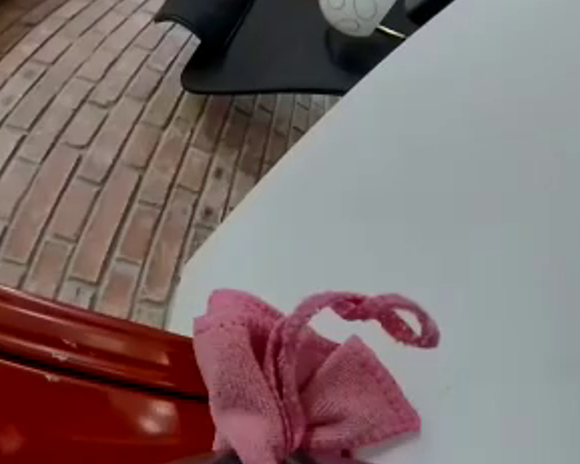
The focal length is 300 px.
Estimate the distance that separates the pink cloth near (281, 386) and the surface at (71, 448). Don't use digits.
Seven centimetres
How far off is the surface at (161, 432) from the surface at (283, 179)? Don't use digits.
Twenty-two centimetres
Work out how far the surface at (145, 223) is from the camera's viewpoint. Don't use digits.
Fifty-three centimetres
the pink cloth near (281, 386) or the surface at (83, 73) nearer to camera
The pink cloth near (281, 386)
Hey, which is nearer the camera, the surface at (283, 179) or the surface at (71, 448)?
The surface at (71, 448)
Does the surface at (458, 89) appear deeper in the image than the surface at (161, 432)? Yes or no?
Yes
